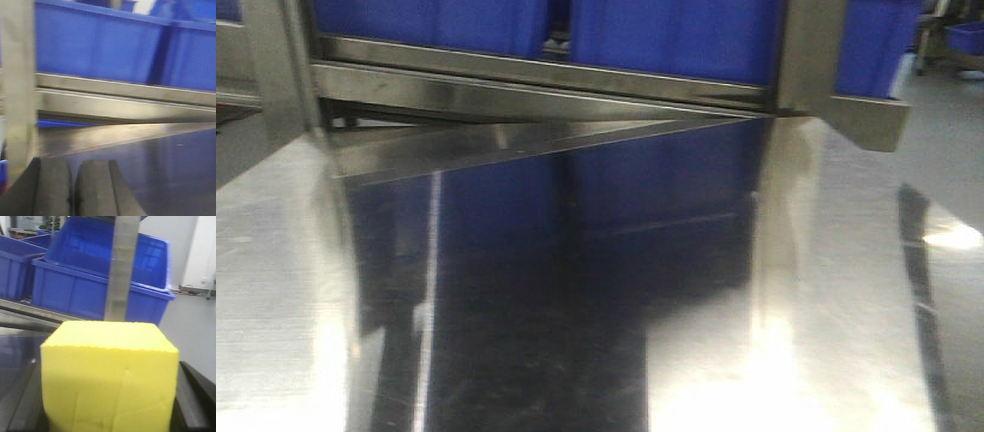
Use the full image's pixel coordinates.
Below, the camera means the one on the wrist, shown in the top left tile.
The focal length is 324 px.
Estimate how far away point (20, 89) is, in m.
0.62
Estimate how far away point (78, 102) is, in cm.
65.7
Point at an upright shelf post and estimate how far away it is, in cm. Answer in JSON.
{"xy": [16, 60], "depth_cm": 60.8}
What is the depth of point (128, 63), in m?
0.72
